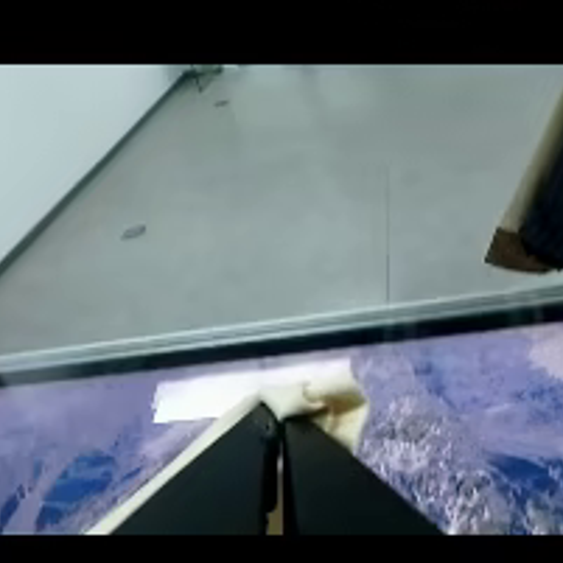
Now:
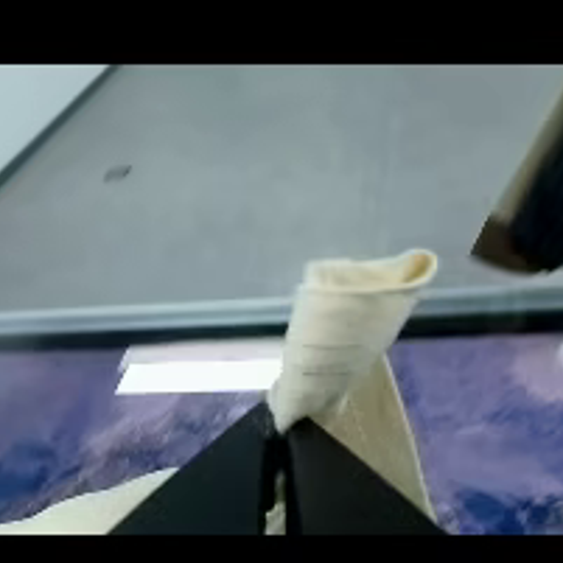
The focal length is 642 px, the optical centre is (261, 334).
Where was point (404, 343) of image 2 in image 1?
[428, 341]
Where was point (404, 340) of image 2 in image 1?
[428, 338]
